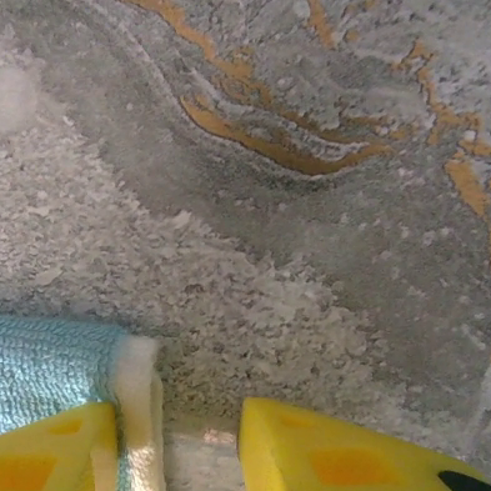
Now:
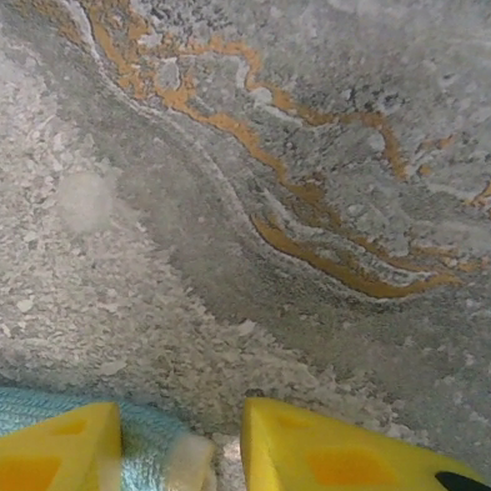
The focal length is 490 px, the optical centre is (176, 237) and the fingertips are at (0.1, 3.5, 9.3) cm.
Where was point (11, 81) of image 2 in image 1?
out of view
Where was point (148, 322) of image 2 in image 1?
[81, 224]
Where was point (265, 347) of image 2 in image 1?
[202, 239]
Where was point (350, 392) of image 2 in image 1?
[289, 278]
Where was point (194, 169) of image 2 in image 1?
[119, 53]
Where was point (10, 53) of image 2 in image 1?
out of view
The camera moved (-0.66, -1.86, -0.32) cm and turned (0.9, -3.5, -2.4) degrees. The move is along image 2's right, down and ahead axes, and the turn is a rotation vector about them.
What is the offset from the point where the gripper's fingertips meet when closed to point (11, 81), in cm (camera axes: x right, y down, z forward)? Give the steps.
Same point in image 1: out of view, so can't triangulate
Depth ≈ 9.6 cm
Right of the camera = (x - centre x) · depth / focal length = (11 - 176) · 9.6 / 490 = -3.2 cm
Down from the camera = (y - centre y) · depth / focal length = (81 - 237) · 9.6 / 490 = -3.1 cm
Offset = (right, down, depth) - fingertips = (-3.2, -3.1, 9.6) - (0.1, 3.5, 9.3) = (-3.3, -6.6, 0.3) cm
Between the fingers? no
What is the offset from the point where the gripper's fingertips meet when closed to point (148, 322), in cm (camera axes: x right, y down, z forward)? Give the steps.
Same point in image 1: (81, 224)
Lens distortion: small
With the camera's turn undone = (81, 224) rotated by (-0.9, 3.5, 2.4) degrees = (112, 228)
Parallax in y = 228 - 322 = -94 px
Pixels from centre = 228 - 237 = -9 px
Depth = (focal length · move down - pixels from centre · move ahead) / parallax = (490 · (-1.86) - (-9) · (-0.32)) / (-94) = (-911.4 - 2.88) / (-94) = -914.28 / (-94) = 9.7 cm
Right of the camera = (x - centre x) · depth / focal length = (148 - 176) · 9.7 / 490 = -0.6 cm
Down from the camera = (y - centre y) · depth / focal length = (322 - 237) · 9.7 / 490 = 1.7 cm
Offset = (right, down, depth) - fingertips = (-0.6, 1.7, 9.7) - (0.1, 3.5, 9.3) = (-0.7, -1.8, 0.4) cm
Between the fingers? maybe
